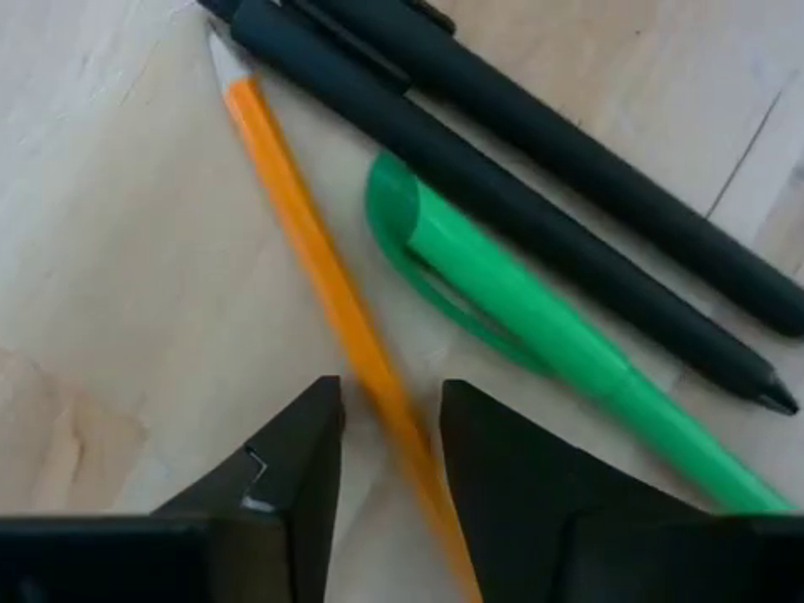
(1) Vertical misalignment, gripper frame, to the green pen at column 540, row 327: how much and which way? Measure in millimetres.
Solution: Up 19 mm
(2) What's the left-right separation from the fingertips to the orange pencil at column 305, row 235? Measure in millimetres.
Solution: Left 17 mm
(3) I need to line up with the green pen at column 540, row 327. How far sideways? Measure in millimetres.
Solution: Right 25 mm
